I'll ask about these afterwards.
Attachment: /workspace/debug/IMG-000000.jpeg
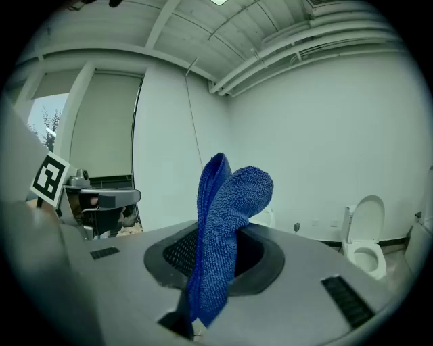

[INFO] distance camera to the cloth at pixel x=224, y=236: 75 millimetres
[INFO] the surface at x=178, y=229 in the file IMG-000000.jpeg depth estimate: 77 millimetres
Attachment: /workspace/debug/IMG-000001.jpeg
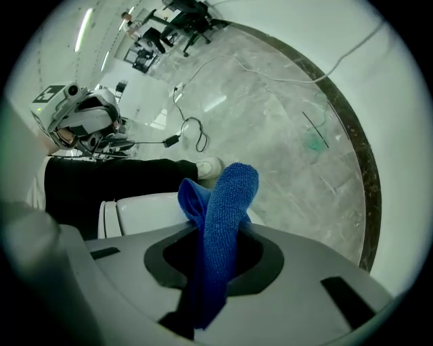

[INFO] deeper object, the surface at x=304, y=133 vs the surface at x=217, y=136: The surface at x=217, y=136
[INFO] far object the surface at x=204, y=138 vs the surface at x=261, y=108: The surface at x=204, y=138
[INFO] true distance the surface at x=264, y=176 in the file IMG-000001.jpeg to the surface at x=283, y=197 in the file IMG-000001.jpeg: 108 millimetres
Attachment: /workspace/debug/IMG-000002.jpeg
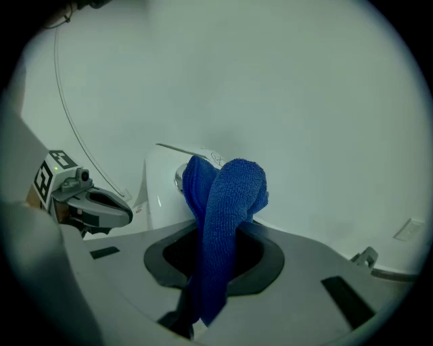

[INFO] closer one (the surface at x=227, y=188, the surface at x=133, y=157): The surface at x=227, y=188
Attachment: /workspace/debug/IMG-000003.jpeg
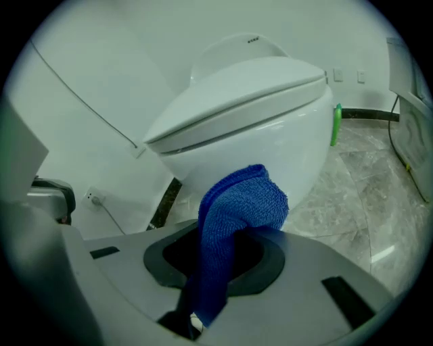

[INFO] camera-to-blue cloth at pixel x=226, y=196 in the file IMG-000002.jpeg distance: 84 millimetres
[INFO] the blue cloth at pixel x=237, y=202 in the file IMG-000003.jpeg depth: 76 millimetres
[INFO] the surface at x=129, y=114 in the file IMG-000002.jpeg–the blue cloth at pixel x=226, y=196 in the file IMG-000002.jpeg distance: 873 millimetres
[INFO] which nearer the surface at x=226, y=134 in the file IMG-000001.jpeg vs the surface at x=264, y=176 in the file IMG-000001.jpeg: The surface at x=264, y=176 in the file IMG-000001.jpeg
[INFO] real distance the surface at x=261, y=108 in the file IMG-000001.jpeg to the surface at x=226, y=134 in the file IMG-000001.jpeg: 205 millimetres
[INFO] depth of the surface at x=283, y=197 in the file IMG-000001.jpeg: 330 millimetres
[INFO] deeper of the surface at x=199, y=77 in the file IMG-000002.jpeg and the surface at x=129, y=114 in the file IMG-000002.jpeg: The surface at x=129, y=114 in the file IMG-000002.jpeg
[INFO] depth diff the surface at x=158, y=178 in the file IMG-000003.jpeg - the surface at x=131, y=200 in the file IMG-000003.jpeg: 159 millimetres
